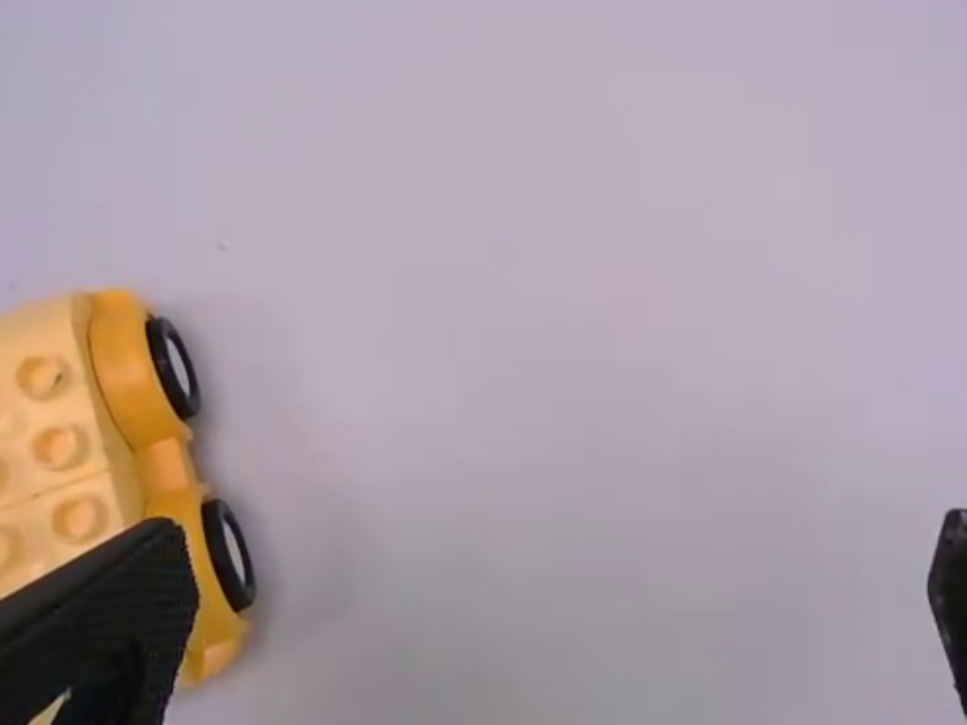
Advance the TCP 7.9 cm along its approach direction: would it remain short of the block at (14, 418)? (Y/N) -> N
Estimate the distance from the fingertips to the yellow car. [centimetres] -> 12.7
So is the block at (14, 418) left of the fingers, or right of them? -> left
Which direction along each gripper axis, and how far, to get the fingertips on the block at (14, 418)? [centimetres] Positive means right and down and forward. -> (-11.4, 2.4, 6.0)
